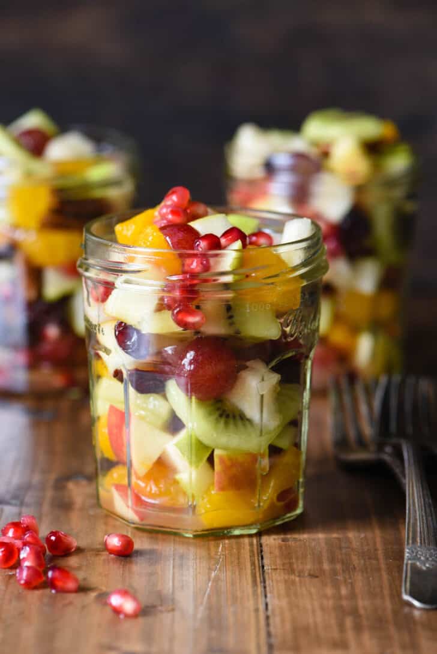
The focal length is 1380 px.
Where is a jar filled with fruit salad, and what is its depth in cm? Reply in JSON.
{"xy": [201, 364], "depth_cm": 45.5}
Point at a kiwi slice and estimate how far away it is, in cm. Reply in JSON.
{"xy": [231, 418], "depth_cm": 46.6}
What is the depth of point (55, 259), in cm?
60.4
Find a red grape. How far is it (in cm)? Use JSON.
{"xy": [205, 367], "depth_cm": 45.4}
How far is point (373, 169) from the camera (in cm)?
60.8
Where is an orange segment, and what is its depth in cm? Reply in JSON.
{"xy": [266, 278], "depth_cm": 46.1}
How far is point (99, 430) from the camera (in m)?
0.50
